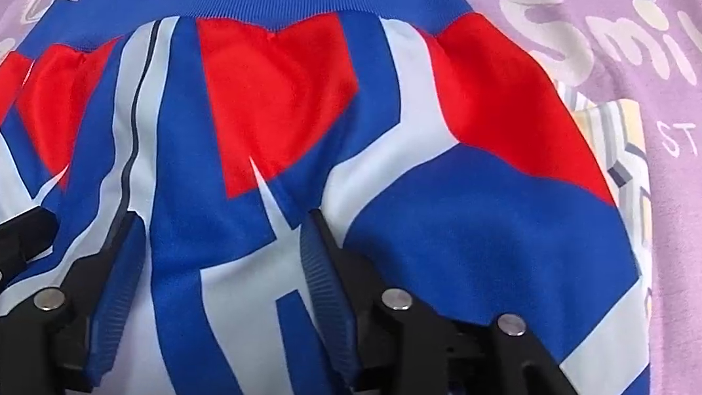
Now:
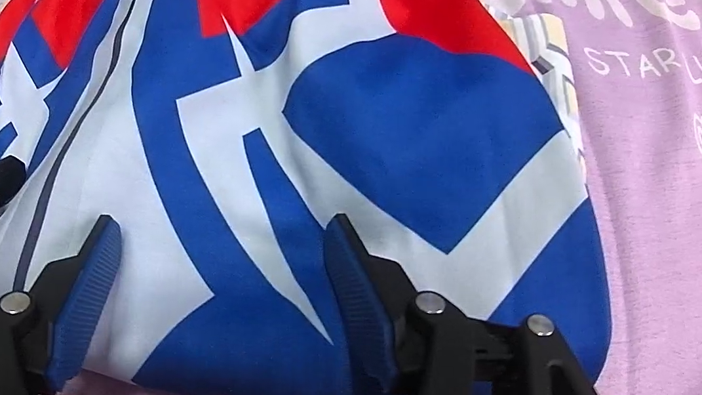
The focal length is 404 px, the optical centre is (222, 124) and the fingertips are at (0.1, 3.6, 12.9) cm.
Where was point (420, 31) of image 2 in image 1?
[488, 142]
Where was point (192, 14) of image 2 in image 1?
[207, 136]
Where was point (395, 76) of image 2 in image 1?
[460, 211]
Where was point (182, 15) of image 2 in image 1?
[195, 135]
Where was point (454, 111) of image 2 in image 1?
[529, 272]
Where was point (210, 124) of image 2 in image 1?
[237, 295]
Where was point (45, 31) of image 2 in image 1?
[33, 124]
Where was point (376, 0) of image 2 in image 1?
[431, 85]
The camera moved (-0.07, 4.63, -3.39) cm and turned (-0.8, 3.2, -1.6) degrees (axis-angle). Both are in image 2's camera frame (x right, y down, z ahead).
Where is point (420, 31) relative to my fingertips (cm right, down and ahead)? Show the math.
Same point in image 1: (488, 142)
Lens distortion: too large to triangulate
Depth ≈ 15.3 cm
Right of the camera ≈ 8.4 cm
Down from the camera ≈ -3.9 cm
From the fingertips = (right, down, depth) - fingertips = (8.4, -3.9, 15.3) - (0.1, 3.6, 12.9) = (8.3, -7.5, 2.4) cm
Between the fingers? no
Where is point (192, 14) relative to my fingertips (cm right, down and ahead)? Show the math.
Same point in image 1: (207, 136)
Lens distortion: small
Without the rotation = (207, 136) rotated by (0.8, -3.2, 1.6) degrees = (184, 130)
Shift in y = 130 - 14 = 116 px
Pixels from centre = 130 - 124 = 6 px
Depth = (focal length · move down - pixels from centre · move ahead) / shift = (404 · 4.63 - 6 · (-3.39)) / 116 = (1870.52 - (-20.34)) / 116 = 1890.86 / 116 = 16.3 cm
Right of the camera ≈ -1.2 cm
Down from the camera ≈ -4.6 cm
From the fingertips = (right, down, depth) - fingertips = (-1.2, -4.6, 16.3) - (0.1, 3.6, 12.9) = (-1.3, -8.2, 3.4) cm
Between the fingers? no
